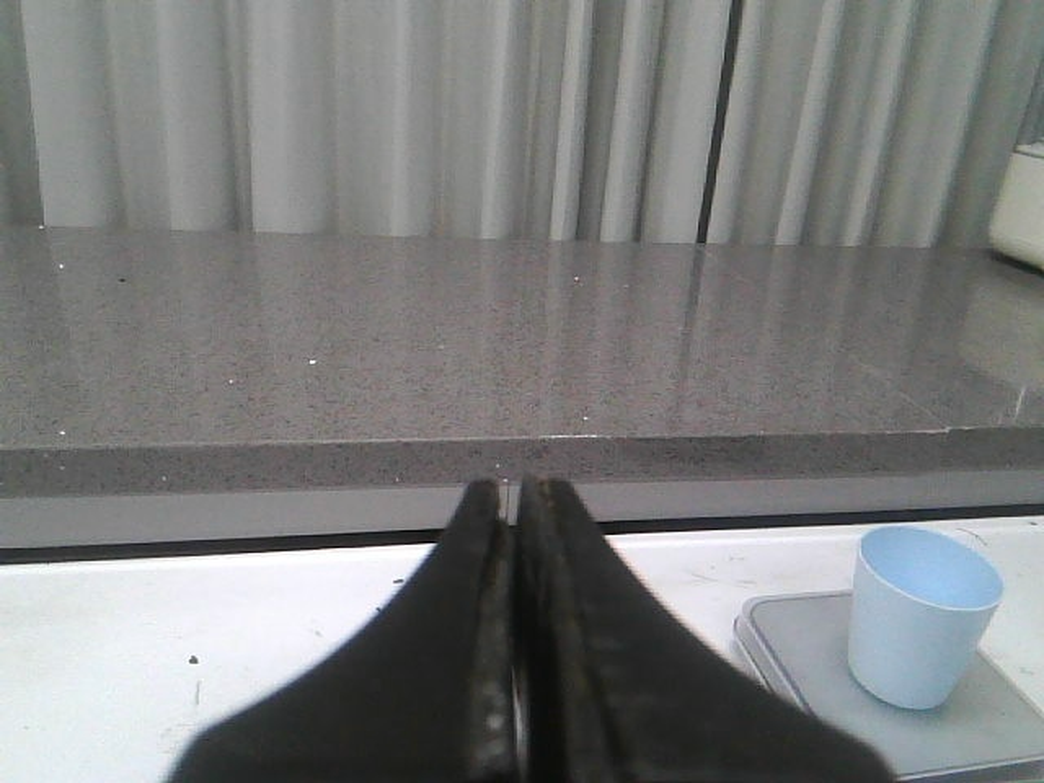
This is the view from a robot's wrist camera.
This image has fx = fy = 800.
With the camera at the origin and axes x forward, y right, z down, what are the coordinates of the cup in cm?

(46.2, 24.1, 14.2)

